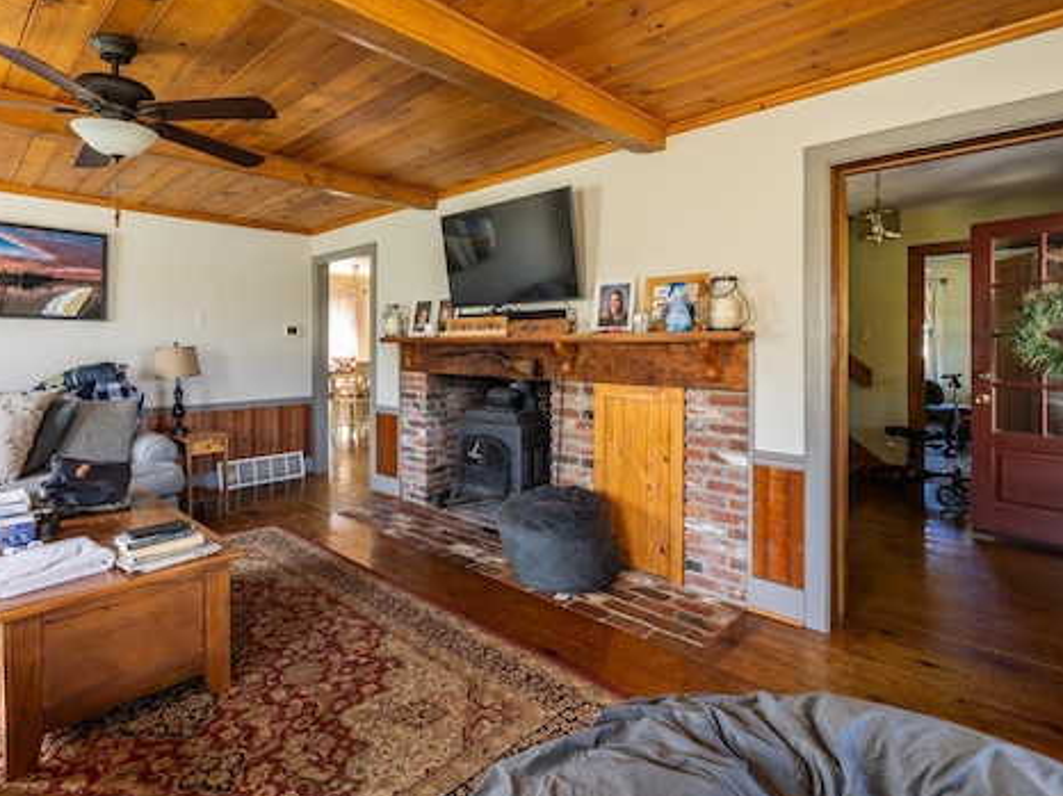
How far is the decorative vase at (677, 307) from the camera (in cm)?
291.6
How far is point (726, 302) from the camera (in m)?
2.828
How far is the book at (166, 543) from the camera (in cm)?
209.4
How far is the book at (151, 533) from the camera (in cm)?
212.1
